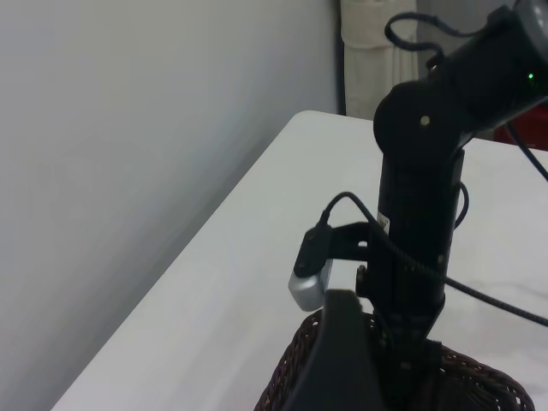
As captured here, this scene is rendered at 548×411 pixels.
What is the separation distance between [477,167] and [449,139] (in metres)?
0.501

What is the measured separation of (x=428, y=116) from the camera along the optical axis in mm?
342

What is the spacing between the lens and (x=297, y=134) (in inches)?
37.74

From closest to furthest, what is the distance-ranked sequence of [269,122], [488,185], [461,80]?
[461,80]
[488,185]
[269,122]

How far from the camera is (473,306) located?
639mm

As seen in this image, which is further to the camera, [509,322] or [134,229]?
[134,229]

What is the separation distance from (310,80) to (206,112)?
0.407 m

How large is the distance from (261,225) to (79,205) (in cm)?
26.1

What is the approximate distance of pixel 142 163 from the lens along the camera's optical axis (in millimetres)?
792

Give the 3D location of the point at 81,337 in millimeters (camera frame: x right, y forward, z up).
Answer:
(-285, 764, -182)

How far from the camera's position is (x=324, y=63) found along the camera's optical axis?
1.278m

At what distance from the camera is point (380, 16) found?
118.4 centimetres

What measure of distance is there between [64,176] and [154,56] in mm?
220

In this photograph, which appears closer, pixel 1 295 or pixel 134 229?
pixel 1 295

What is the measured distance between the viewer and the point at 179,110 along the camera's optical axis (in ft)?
2.748

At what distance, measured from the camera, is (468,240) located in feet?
2.327

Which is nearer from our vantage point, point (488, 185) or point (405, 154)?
point (405, 154)

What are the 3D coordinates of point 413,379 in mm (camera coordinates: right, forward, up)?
(117, 458, -146)

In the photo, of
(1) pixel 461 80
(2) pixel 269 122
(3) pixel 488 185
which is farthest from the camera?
(2) pixel 269 122

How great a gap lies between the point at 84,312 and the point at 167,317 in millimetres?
137

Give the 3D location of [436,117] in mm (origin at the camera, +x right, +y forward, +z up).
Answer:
(101, 341, 61)

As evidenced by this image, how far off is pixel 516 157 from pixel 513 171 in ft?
0.110

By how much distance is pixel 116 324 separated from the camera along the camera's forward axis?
82.4cm
